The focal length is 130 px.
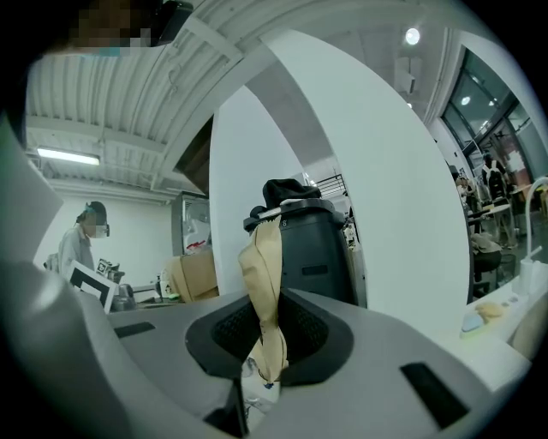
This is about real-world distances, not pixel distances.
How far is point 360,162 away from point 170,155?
2.293 meters

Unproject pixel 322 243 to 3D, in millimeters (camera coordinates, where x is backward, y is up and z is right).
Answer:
(-556, -100, 213)

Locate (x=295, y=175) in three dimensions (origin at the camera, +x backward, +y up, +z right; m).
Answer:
(-1.994, 0.743, 0.335)

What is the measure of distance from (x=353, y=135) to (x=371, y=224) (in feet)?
0.573

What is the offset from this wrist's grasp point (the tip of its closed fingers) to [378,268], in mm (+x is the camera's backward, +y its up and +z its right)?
(-66, -25, 178)

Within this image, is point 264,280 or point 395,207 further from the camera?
point 395,207

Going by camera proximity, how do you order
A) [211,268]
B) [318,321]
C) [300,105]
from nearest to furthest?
1. [318,321]
2. [211,268]
3. [300,105]

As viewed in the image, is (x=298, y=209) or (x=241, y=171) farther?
(x=241, y=171)

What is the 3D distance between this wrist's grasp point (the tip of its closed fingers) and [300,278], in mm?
522

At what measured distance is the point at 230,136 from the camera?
3.605ft

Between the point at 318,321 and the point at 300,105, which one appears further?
the point at 300,105

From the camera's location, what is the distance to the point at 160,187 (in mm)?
2066

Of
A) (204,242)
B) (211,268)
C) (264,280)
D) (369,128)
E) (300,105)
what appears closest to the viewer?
(264,280)

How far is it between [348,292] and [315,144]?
5.549 meters

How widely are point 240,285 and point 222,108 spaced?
171.0cm

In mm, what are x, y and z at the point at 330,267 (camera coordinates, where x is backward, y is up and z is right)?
(-525, -204, 246)

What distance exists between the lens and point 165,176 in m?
1.853

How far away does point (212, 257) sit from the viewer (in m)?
0.837

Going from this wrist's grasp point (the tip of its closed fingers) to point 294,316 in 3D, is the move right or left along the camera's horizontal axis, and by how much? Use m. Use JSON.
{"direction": "right", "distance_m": 0.021}

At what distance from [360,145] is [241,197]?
948 mm

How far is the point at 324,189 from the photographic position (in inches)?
235.44

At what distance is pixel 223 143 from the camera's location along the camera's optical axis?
99.6cm

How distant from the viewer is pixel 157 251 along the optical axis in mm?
2203

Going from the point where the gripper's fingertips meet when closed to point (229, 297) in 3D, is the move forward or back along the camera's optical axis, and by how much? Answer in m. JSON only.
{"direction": "back", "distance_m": 0.019}

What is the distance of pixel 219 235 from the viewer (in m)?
0.797

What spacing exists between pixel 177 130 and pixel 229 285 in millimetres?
1827

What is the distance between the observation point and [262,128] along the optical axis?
1.792 m
